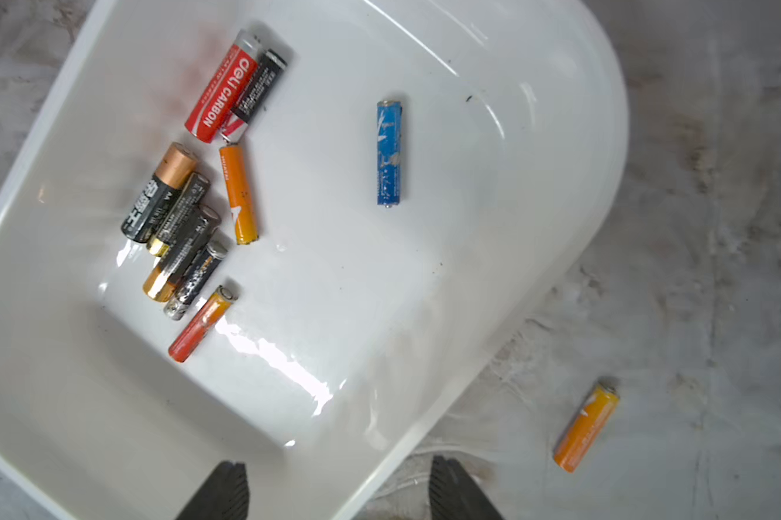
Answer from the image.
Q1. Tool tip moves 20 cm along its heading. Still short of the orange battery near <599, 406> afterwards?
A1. nope

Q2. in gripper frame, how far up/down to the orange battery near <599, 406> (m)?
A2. down 0.055 m

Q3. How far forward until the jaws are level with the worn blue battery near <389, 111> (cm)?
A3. around 12.0 cm

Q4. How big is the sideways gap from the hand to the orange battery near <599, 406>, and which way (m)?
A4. right 0.122 m

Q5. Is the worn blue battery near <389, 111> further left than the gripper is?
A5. nope

